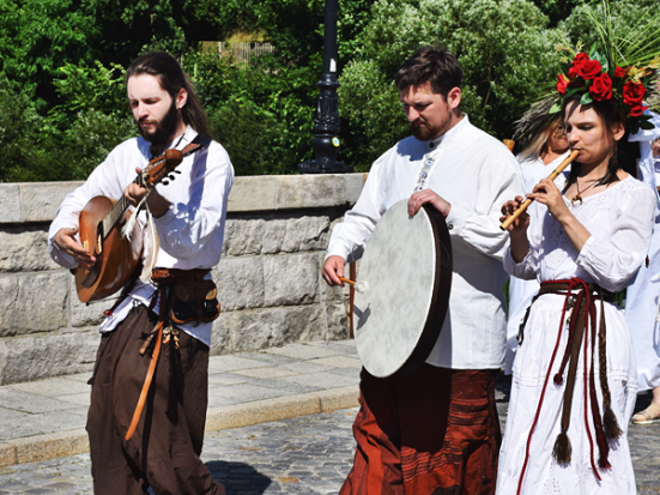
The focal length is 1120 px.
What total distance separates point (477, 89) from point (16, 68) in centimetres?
1760

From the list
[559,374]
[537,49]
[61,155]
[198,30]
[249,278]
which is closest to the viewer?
[559,374]

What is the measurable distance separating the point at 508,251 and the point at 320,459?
246cm

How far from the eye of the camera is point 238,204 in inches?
358

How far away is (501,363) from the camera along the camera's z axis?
4377 mm

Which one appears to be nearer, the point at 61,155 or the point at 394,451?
the point at 394,451

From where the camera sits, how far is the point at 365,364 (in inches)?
166

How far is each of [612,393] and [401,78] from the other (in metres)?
1.43

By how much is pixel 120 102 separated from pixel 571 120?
104ft

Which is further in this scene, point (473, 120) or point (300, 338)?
point (473, 120)

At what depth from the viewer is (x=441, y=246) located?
3.98 meters

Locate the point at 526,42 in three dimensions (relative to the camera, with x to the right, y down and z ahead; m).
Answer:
(4.75, -4.95, 27.17)

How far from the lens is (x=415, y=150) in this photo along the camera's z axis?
14.8 ft

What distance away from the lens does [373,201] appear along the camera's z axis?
15.1 feet

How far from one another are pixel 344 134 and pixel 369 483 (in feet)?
91.4

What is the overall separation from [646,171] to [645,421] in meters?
3.50

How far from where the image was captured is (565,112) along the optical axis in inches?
154

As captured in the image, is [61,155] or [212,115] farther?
[212,115]

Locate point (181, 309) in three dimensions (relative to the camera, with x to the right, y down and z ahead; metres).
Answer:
(-0.57, 0.24, 4.31)

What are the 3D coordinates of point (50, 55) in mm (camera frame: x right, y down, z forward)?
(-9628, -6611, 38697)

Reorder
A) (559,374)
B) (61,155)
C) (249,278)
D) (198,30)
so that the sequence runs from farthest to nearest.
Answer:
(198,30) > (61,155) > (249,278) > (559,374)

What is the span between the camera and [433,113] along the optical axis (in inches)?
170

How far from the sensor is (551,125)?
20.9ft
